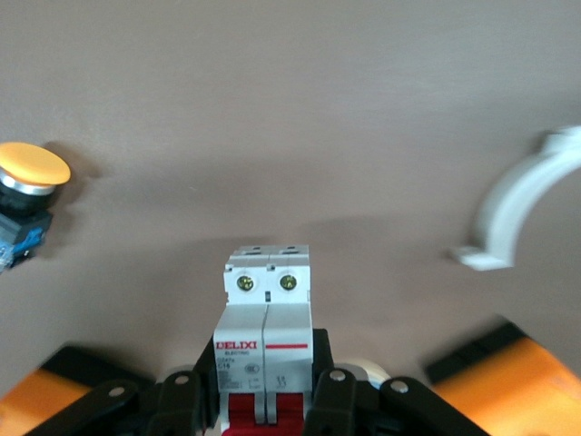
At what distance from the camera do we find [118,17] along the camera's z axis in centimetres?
21.2

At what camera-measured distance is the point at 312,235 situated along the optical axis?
24.0 centimetres

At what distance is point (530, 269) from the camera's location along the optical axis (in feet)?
0.787

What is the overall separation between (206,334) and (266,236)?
8.9 centimetres

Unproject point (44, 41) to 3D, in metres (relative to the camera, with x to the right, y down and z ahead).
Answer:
(-0.154, -0.111, 0.217)

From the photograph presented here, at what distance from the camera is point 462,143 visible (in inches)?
8.75

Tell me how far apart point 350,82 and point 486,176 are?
10.7cm

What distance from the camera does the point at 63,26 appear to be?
21.4cm

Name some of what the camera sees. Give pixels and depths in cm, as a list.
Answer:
- circuit breaker (266, 300): 14.6 cm

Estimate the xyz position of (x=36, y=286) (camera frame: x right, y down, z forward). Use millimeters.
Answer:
(-188, 49, 256)

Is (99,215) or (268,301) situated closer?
(268,301)

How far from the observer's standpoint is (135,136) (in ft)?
0.749

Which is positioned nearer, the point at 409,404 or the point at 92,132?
the point at 409,404

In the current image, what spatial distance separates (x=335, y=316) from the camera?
0.831 feet

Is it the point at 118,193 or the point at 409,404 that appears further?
the point at 118,193

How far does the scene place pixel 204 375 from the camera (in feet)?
0.400

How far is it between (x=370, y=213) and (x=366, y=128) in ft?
0.182

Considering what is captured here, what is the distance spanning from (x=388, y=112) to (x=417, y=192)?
0.055 metres
